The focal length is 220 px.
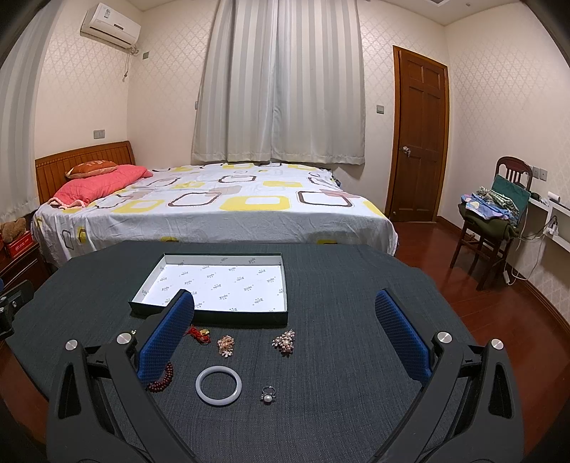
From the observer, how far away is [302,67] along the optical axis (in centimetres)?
162.7

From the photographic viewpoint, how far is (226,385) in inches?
9.99

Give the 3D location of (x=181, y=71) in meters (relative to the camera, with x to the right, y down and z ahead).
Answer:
(-1.068, -1.628, 1.641)

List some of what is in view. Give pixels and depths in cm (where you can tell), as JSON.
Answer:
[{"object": "red tassel knot", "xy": [195, 333], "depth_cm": 33.4}, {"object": "pearl ring", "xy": [268, 394]}, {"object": "dark cloth-covered table", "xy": [356, 285], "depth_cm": 49.3}, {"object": "pale jade bangle", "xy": [200, 388]}, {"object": "open shallow box", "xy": [200, 316], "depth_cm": 36.0}]

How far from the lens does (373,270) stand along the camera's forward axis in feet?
1.818

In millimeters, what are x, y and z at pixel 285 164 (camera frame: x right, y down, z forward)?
(8, -597, 1952)

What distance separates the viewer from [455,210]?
6.583 feet

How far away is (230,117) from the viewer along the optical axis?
178.6cm

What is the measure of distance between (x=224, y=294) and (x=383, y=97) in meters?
2.303

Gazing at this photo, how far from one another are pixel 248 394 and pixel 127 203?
3.360 ft

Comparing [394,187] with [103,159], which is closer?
[103,159]

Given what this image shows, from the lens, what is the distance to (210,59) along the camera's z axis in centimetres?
154.9

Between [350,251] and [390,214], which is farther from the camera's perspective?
[390,214]

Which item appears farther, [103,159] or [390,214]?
[390,214]

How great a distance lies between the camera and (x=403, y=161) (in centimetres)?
202.0

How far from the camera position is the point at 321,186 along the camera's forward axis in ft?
3.925

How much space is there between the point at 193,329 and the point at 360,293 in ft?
1.180

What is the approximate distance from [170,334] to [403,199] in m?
2.545
